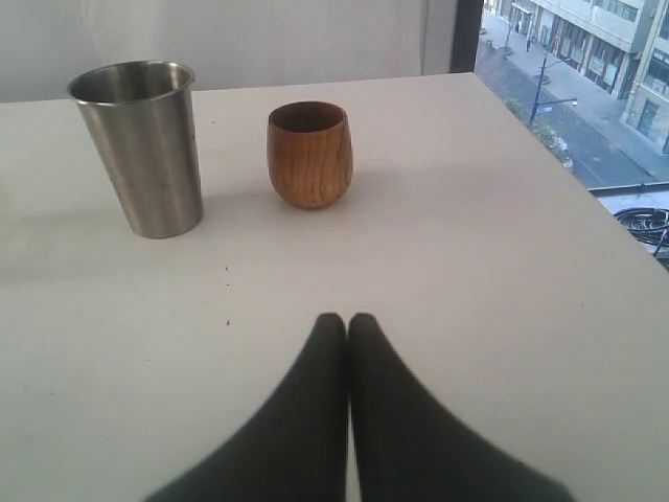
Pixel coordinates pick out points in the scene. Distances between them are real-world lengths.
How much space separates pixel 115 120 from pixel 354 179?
24.3 centimetres

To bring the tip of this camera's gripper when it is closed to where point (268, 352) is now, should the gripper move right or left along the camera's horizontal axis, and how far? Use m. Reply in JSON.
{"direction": "left", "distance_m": 0.045}

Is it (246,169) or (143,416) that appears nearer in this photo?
(143,416)

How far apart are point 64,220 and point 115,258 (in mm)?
86

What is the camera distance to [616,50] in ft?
6.619

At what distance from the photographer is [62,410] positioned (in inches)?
12.16

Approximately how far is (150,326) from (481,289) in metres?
0.244

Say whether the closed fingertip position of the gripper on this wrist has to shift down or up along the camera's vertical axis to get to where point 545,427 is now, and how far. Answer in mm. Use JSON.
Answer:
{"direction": "down", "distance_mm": 80}

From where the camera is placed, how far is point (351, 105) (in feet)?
2.270

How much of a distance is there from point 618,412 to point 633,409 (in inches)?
0.40

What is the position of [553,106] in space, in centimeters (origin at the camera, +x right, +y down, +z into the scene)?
(91.1, -50.5, 214.7)

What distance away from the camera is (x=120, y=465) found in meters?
0.281

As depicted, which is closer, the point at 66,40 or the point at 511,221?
the point at 511,221

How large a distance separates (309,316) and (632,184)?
1788 mm

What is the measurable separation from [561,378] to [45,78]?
2.593 feet

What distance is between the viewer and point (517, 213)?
0.475m

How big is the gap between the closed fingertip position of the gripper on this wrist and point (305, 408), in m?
0.044

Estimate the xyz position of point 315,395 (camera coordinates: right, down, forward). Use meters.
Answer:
(-0.003, 0.026, 0.081)

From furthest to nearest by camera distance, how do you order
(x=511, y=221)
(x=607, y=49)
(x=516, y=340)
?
(x=607, y=49) > (x=511, y=221) > (x=516, y=340)

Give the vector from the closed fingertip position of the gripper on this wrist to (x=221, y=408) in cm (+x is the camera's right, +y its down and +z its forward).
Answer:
(-6.8, 7.4, 18.9)

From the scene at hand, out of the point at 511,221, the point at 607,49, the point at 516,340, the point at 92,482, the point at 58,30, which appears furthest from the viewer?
the point at 607,49

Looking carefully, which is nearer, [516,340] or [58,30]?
[516,340]

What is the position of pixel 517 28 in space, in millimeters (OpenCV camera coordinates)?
(849, -916, 2387)

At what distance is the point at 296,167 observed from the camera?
443 mm

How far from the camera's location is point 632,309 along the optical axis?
374 mm

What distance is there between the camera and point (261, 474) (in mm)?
60

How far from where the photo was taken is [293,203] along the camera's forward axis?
47.2 centimetres
